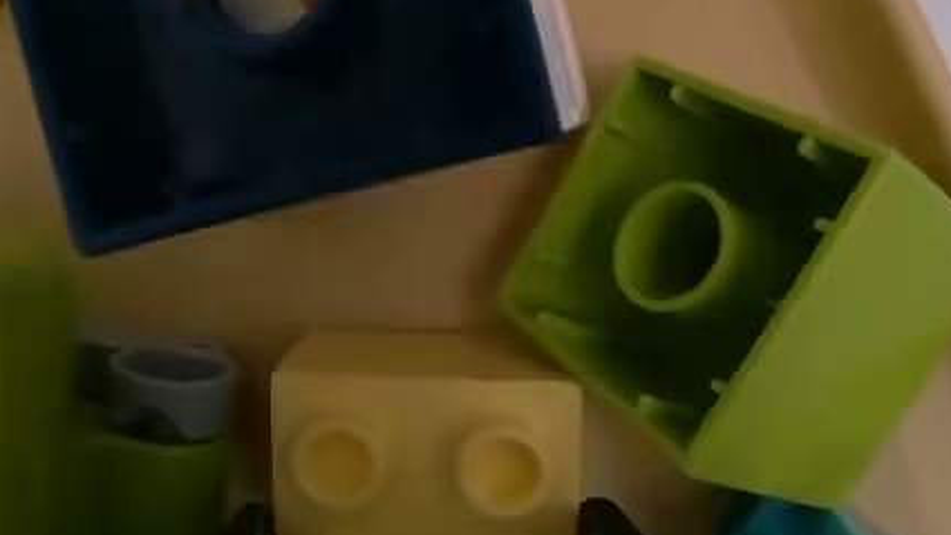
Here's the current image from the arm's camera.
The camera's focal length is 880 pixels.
Input: I'm wondering whether the lime green block @ [862, 341] is less wide than 80 millimeters.
A: No
B: Yes
Output: B
Input: please estimate depth for the dark blue block @ [90, 30]
A: 66 millimeters
B: 102 millimeters
Output: A
Input: Report the point-to-point distance between the pale yellow two-by-two brick @ [426, 533] and the dark blue block @ [90, 30].
A: 91 millimeters
B: 58 millimeters
Output: B
Input: Camera distance of the lime green block @ [862, 341]?
A: 39 millimeters
B: 81 millimeters
Output: B
